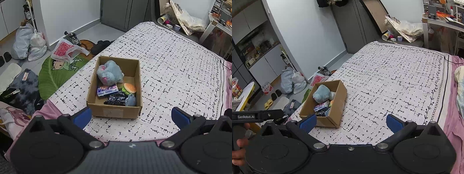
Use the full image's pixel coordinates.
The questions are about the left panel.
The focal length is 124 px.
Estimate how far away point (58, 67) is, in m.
1.02
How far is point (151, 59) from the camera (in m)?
0.59
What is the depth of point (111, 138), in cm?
33.3
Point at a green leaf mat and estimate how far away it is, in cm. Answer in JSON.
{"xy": [55, 75], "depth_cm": 96.0}
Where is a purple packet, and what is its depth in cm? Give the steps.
Pixel: (107, 90)
Edges: (96, 92), (118, 89)
Span in pixels = √((118 − 96)² + (92 − 89)²) = 22 px
Actual span ≈ 7.2 cm
Depth = focal length × actual span / span in pixels = 124 × 7.2 / 22 = 40.6 cm
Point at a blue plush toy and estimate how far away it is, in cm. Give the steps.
Pixel: (110, 73)
Edges: (99, 80), (120, 68)
Span in pixels = √((120 − 99)² + (80 − 68)²) = 24 px
Actual span ≈ 7.9 cm
Depth = focal length × actual span / span in pixels = 124 × 7.9 / 24 = 40.8 cm
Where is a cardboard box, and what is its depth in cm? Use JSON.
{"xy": [115, 111], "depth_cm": 33.4}
